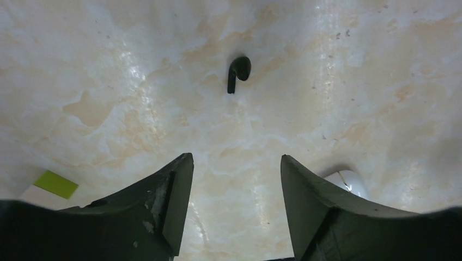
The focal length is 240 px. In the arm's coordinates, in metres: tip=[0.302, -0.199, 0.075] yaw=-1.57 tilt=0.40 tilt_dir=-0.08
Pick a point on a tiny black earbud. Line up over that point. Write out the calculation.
Tiny black earbud: pixel (239, 67)
Going straight down, the gripper lands at: (232, 121)
Gap right in the picture ≈ 0.005 m
Gap up in the picture ≈ 0.048 m
Picture right, in the arm's axes = (cos(yaw), sin(yaw)) = (cos(-1.57), sin(-1.57)) = (0.001, -1.000)
Picture up, in the arm's axes = (-sin(yaw), cos(yaw)) = (1.000, 0.001)
Move = gap right · picture right + gap up · picture up = 0.005 · (0.001, -1.000) + 0.048 · (1.000, 0.001) = (0.048, -0.005) m
Goal = tip + move = (0.302, -0.199) + (0.048, -0.005) = (0.350, -0.204) m
Distance to move = √(0.048² + (-0.005)²) = 0.048 m
Lined up to begin with (within 0.02 m)? 0.048 ≥ 0.02, so no
